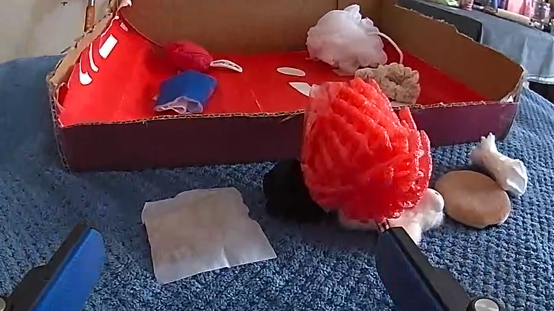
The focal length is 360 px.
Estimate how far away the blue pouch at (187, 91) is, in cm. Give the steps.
Real size ≈ 4.7 cm
Endpoints: (159, 90), (214, 92)
Apparent size = √((214 - 159)² + (92 - 90)²) = 55 px
Depth = focal length × real size / apparent size = 360 × 4.7 / 55 = 30.8 cm
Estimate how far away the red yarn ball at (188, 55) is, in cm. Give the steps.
Real size ≈ 5.2 cm
Endpoints: (165, 54), (213, 57)
Apparent size = √((213 - 165)² + (57 - 54)²) = 48 px
Depth = focal length × real size / apparent size = 360 × 5.2 / 48 = 39.0 cm
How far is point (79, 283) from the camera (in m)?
0.087
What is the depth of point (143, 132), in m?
0.200
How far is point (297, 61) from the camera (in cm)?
43.0
